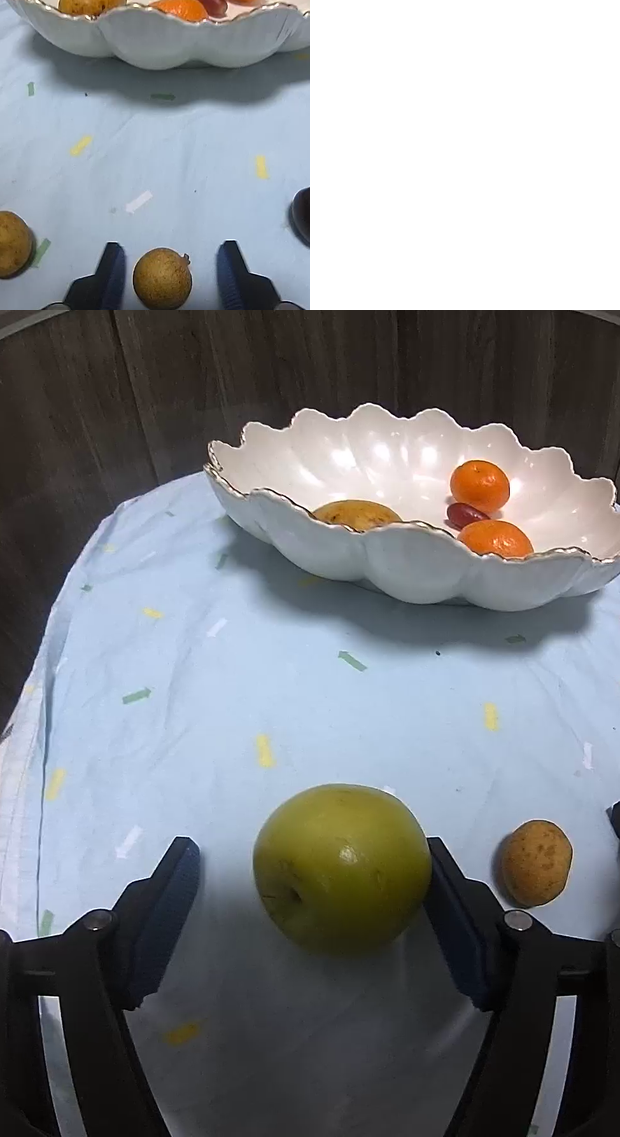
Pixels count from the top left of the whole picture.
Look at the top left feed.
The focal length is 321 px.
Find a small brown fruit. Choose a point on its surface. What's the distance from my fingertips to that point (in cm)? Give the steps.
Where the fingertips would meet: at (173, 254), depth ≈ 12.9 cm
Small brown fruit: at (162, 279), depth ≈ 10.6 cm
Forward = object depth - fingertip depth = 10.6 - 12.9 = -2.3 cm
Right of the fingertips ≈ -0.4 cm
Down from the fingertips ≈ 0.3 cm
Distance = √(forward² + right² + down²) = √((-2.3)² + (-0.4)² + 0.3²) = 2.4 cm
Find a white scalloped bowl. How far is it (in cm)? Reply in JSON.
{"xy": [166, 43], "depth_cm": 14.2}
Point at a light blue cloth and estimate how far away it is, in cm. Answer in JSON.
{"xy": [166, 147], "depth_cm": 16.4}
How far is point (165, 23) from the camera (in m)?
0.127
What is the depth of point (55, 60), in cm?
21.2
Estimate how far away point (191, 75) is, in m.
0.199
